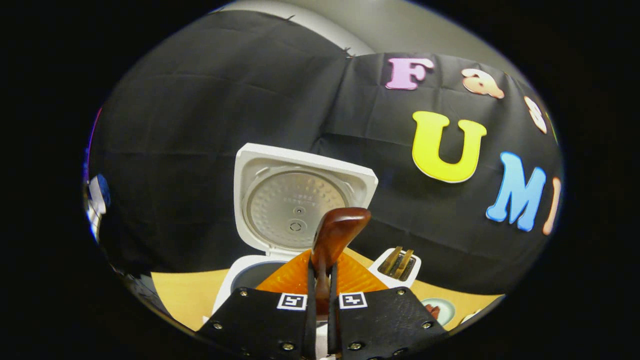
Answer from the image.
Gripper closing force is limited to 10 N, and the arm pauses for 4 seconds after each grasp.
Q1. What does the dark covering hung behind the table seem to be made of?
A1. Fabric

Q2. What's the distance to the spot at column 397, row 262 from the camera position? Roughly is fine.
A2. Close to 324mm.

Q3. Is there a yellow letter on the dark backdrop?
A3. Yes, there is.

Q4. how about the spot at column 255, row 132, is it farther than 1100mm from the camera
Write 1 for yes and 0 for no.
A4. 0

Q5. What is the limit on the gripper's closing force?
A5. The gripper's closing force is limited to 10 N.

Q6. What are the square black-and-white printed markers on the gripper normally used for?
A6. They are normally used to help a camera track position and orientation.

